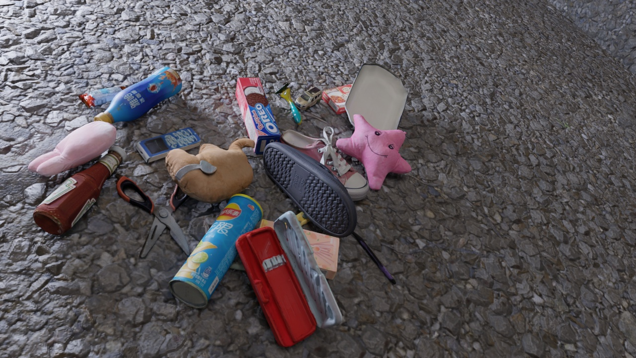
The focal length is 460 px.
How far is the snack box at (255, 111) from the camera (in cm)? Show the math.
Edge pixels: (237, 78), (264, 148)
Physical span across the line of sight ≈ 17.6 cm
Span in the image = √((264 - 237)² + (148 - 78)²) = 75 px
Depth = focal length · physical span / span in the image = 460 · 17.6 / 75 = 107.9 cm
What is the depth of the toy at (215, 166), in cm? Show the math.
Edge pixels: (165, 158), (254, 145)
Physical span across the line of sight ≈ 18.1 cm
Span in the image = √((254 - 165)² + (158 - 145)²) = 90 px
Depth = focal length · physical span / span in the image = 460 · 18.1 / 90 = 92.5 cm
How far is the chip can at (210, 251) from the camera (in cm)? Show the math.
Edge pixels: (254, 199), (181, 301)
Physical span across the line of sight ≈ 22.0 cm
Span in the image = √((254 - 181)² + (301 - 199)²) = 125 px
Depth = focal length · physical span / span in the image = 460 · 22.0 / 125 = 81.0 cm
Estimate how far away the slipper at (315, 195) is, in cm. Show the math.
Edge pixels: (269, 143), (353, 231)
Physical span across the line of sight ≈ 25.0 cm
Span in the image = √((353 - 269)² + (231 - 143)²) = 122 px
Depth = focal length · physical span / span in the image = 460 · 25.0 / 122 = 94.3 cm
